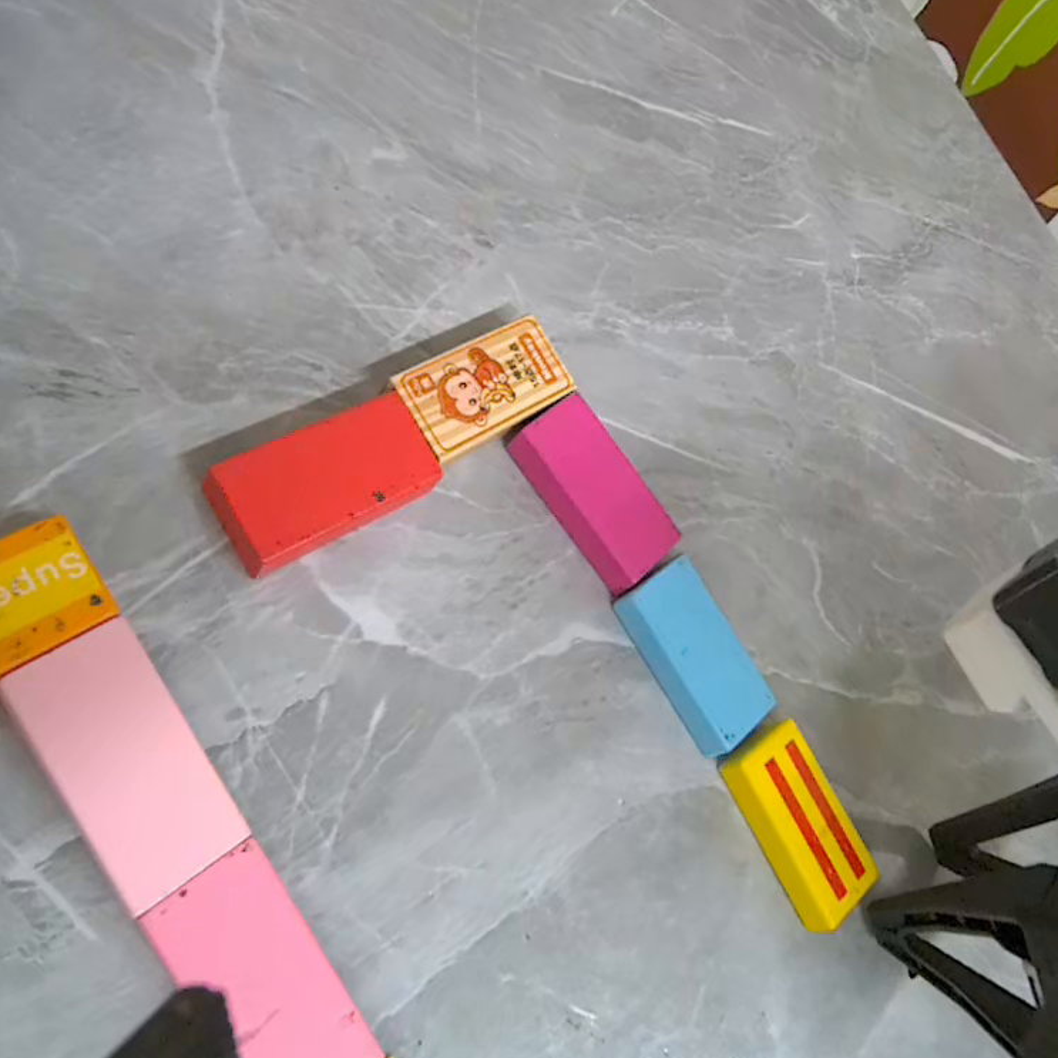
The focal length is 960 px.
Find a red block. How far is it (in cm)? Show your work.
Position in the image: (328, 477)
Endpoints: (225, 528), (420, 430)
Size in pixels = √((420 - 225)² + (528 - 430)²) = 218 px
Actual size ≈ 6.2 cm
Distance = focal length × actual size / size in pixels = 960 × 6.2 / 218 = 27.3 cm
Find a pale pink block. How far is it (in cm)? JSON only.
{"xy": [232, 940], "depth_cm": 22.3}
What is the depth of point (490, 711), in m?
0.289
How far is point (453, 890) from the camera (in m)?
0.266
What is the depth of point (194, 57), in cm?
31.4
